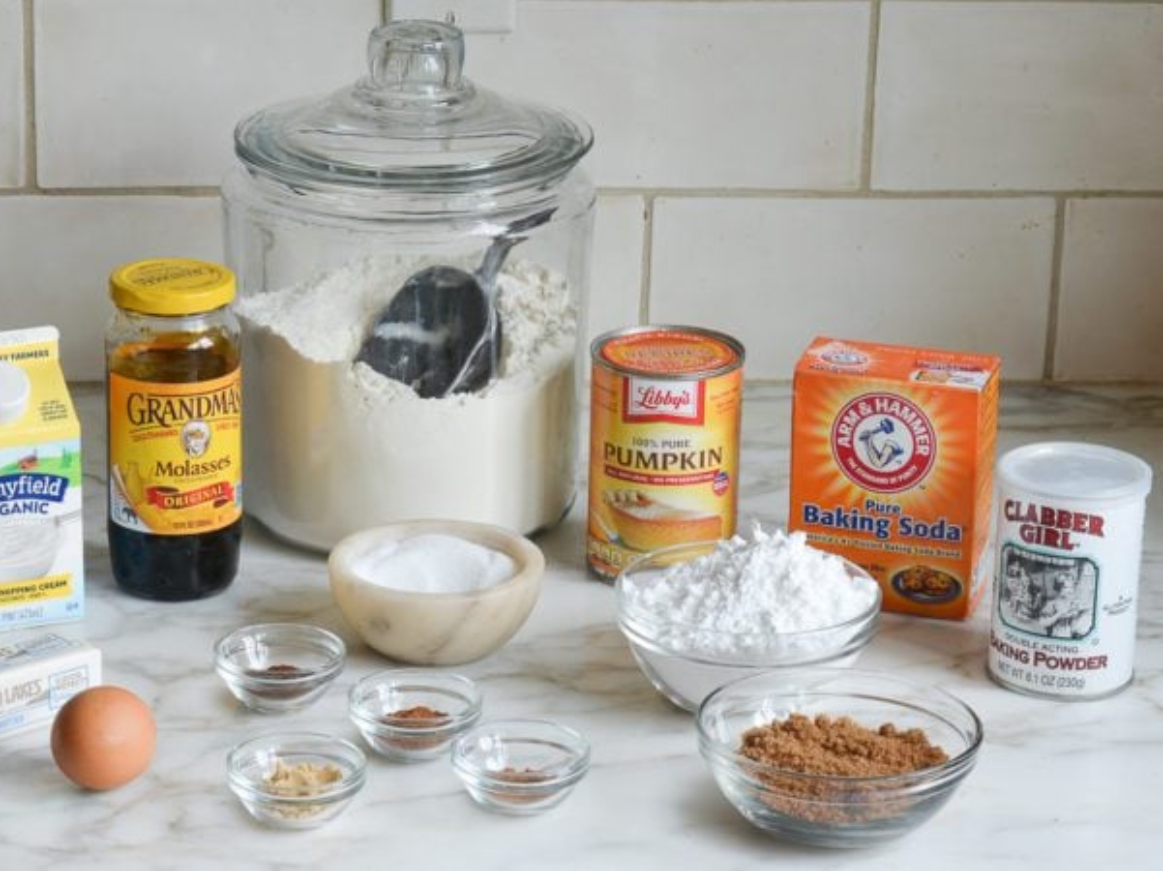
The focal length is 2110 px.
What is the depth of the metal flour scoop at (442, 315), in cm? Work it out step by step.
Endpoints: (356, 360), (553, 211)
Actual size: about 16.7 cm
Size in the image = sqrt((553 - 356)^2 + (360 - 211)^2) = 247 px
Depth = focal length * actual size / size in the image = 2110 * 16.7 / 247 = 142.7 cm
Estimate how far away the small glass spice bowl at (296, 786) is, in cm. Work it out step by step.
Endpoints: (227, 780), (366, 780)
Actual size: about 7.6 cm
Size in the image = 366 - 227 = 139 px
Depth = focal length * actual size / size in the image = 2110 * 7.6 / 139 = 115.4 cm
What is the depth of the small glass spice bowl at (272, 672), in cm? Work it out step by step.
Endpoints: (214, 663), (345, 663)
Actual size: about 8.0 cm
Size in the image = 345 - 214 = 131 px
Depth = focal length * actual size / size in the image = 2110 * 8.0 / 131 = 128.9 cm
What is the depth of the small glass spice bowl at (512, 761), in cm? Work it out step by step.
Endpoints: (451, 763), (590, 763)
Actual size: about 7.7 cm
Size in the image = 590 - 451 = 139 px
Depth = focal length * actual size / size in the image = 2110 * 7.7 / 139 = 116.9 cm
